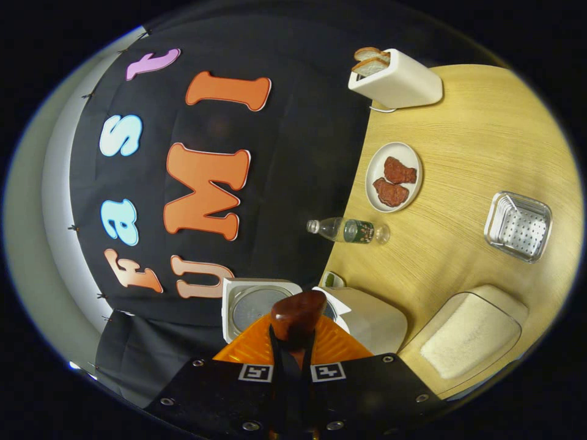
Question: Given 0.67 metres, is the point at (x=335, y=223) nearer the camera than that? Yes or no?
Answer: yes

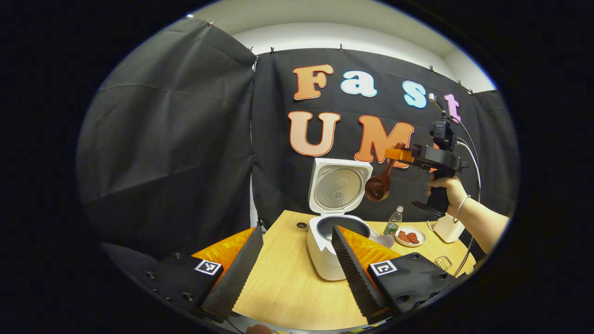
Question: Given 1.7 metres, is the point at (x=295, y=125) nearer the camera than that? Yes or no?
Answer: yes

